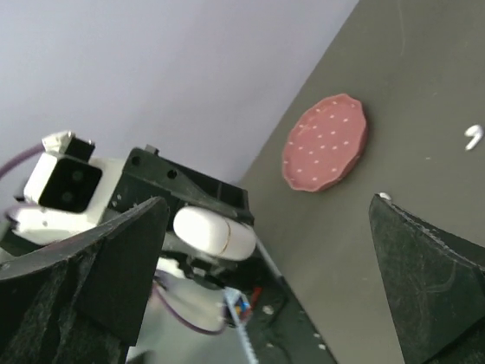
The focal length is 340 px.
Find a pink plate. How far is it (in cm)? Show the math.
Pixel: (324, 146)
Opposite edges: (293, 189), (356, 100)
Size in the image = √((356 - 293)² + (189 - 100)²) = 109 px
True size ≈ 19.3 cm
Depth = focal length × true size / size in the image = 340 × 19.3 / 109 = 60.2 cm
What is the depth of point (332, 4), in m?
0.811
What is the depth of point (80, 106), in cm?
68.2
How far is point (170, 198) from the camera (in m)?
0.277
